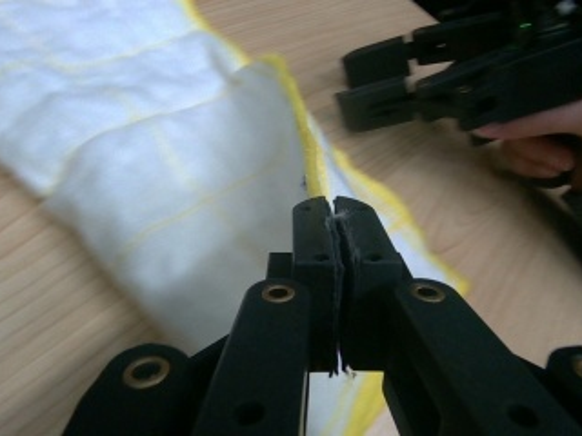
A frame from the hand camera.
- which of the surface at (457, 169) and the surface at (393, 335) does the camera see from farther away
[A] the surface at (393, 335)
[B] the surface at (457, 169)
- [B]
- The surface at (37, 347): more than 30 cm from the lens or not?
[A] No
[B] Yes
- [A]
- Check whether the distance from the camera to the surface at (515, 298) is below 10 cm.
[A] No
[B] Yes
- [A]
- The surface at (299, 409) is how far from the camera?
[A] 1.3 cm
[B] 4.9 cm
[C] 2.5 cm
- [B]
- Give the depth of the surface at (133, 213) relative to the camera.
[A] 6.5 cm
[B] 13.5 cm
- [B]
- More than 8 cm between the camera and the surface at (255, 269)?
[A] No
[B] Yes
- [B]
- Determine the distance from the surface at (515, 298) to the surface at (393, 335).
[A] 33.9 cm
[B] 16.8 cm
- [B]
